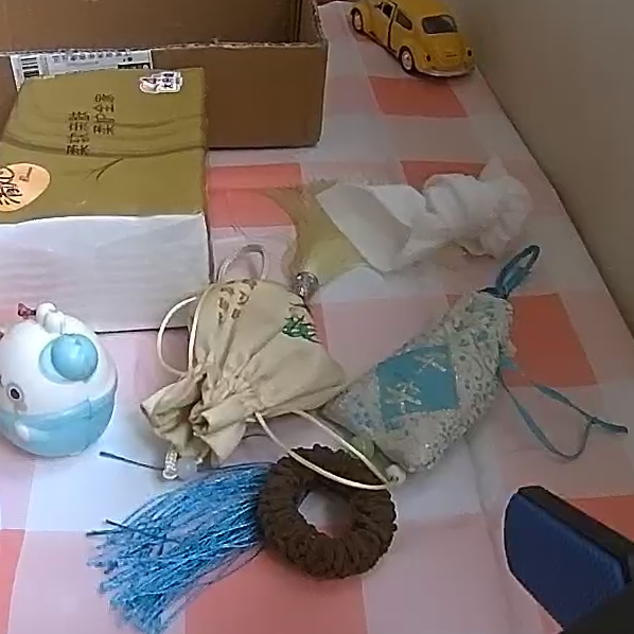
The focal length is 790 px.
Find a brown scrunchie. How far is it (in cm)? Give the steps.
Position in the image: (324, 557)
Endpoints: (257, 501), (388, 547)
Size in pixels = sqrt((388 - 257)**2 + (547 - 501)**2) = 139 px
Real size ~ 4.4 cm
Depth = focal length * real size / size in pixels = 790 * 4.4 / 139 = 25.0 cm
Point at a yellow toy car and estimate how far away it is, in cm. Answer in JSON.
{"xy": [414, 25], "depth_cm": 50.6}
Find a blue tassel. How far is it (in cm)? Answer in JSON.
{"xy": [195, 532], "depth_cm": 25.5}
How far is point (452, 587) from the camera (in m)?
0.24
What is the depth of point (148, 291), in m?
0.31
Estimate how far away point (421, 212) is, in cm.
34.6
